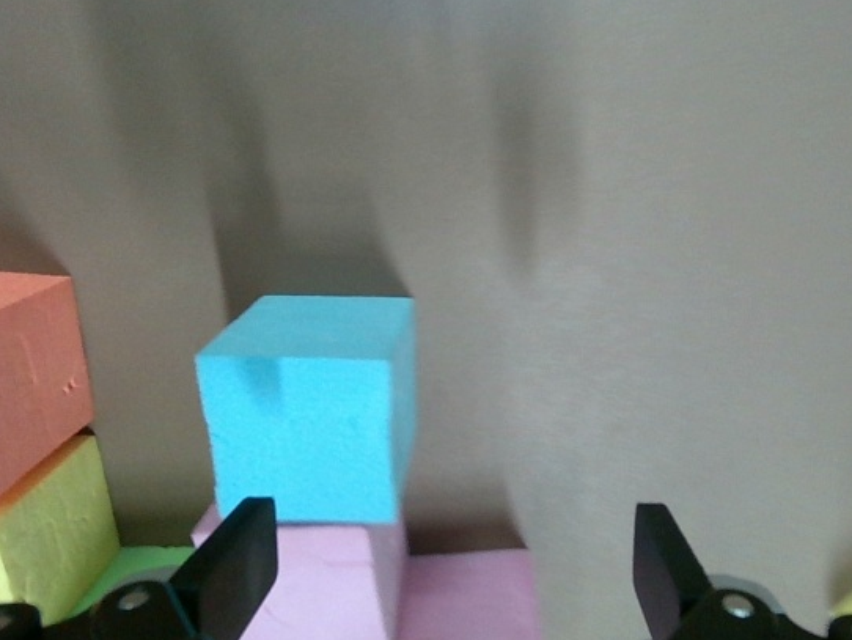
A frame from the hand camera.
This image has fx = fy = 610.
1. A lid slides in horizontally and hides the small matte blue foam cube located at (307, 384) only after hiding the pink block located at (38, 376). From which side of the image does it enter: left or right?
left
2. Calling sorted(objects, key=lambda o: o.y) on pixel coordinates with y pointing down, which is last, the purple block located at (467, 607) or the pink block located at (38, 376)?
the purple block
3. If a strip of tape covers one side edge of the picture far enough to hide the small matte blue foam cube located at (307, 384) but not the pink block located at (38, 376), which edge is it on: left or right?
right
